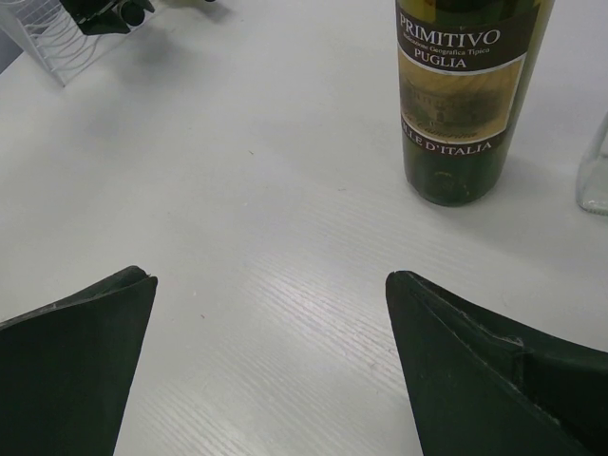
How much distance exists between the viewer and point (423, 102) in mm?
244

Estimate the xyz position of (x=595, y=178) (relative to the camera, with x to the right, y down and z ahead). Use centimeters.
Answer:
(21.7, -3.7, 31.9)

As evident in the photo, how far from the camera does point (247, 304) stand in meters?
0.339

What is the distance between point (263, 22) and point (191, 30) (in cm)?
10.5

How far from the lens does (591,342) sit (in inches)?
10.74

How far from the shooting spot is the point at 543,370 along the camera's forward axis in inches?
2.77

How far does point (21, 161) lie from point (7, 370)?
0.551m

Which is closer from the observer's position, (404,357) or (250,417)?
(404,357)

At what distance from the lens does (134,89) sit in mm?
507

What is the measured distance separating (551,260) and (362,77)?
0.244 meters

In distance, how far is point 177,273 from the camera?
1.208 feet

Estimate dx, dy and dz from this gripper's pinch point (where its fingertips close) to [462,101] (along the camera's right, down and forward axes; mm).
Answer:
(99, -87, 81)

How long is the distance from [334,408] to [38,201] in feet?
1.329

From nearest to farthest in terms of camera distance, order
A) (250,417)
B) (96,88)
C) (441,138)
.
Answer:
(441,138), (250,417), (96,88)

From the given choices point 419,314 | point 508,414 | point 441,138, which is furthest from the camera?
point 441,138

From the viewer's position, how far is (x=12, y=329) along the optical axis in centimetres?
8.0

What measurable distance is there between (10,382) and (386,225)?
303 mm

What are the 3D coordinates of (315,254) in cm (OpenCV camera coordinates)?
(0.9, 2.2, 34.5)

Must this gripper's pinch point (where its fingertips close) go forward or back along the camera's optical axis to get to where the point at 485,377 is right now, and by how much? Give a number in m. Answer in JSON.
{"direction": "back", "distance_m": 0.062}

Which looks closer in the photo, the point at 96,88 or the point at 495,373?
the point at 495,373

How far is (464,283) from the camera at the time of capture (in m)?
0.307

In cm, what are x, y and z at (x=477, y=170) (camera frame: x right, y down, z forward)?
(11.8, -4.0, 28.9)

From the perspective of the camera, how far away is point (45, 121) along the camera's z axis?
527mm

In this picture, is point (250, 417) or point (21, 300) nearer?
point (250, 417)

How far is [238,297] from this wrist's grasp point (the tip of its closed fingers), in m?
0.203

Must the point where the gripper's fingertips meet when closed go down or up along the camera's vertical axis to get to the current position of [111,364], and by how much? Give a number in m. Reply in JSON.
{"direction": "down", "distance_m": 0.019}

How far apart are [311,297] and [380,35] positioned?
11.63 inches
